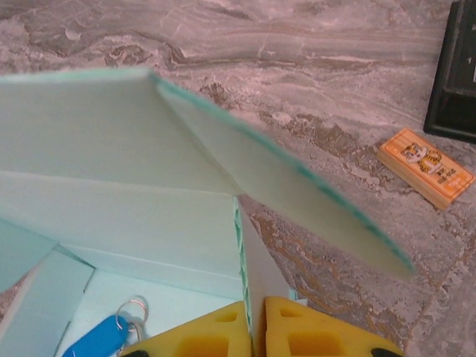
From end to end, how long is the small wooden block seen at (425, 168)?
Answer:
5.9 cm
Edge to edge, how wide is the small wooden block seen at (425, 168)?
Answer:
3.1 cm
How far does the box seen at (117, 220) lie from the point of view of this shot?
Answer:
12.9 cm
